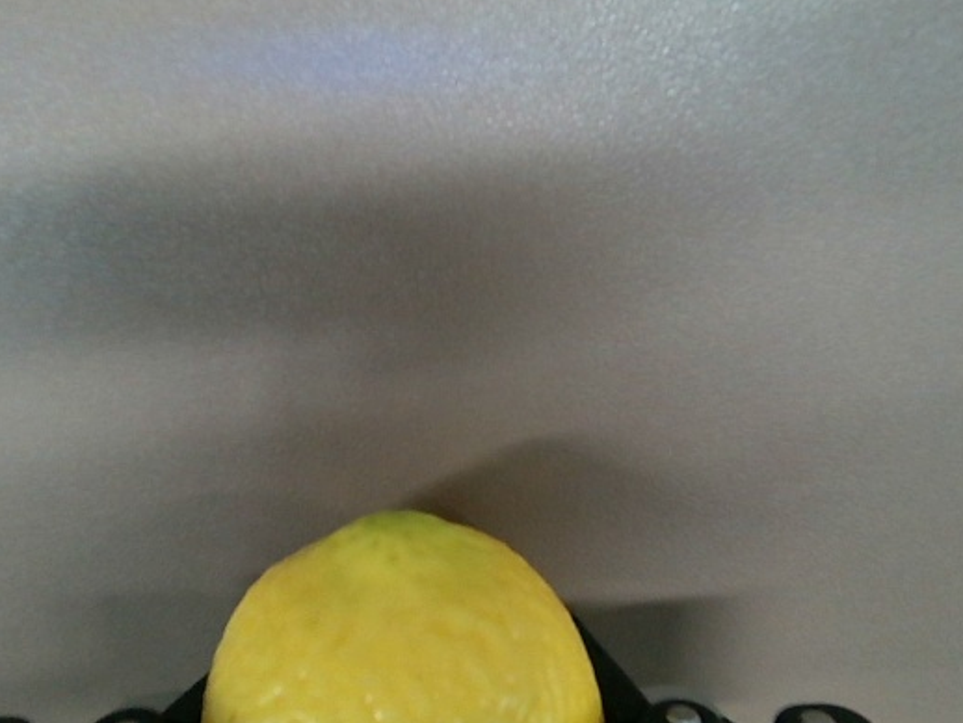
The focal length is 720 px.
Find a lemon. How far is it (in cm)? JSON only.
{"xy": [400, 671], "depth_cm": 9.5}
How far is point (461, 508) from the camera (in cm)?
13.5
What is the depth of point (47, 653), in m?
0.149
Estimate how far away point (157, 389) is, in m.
0.127
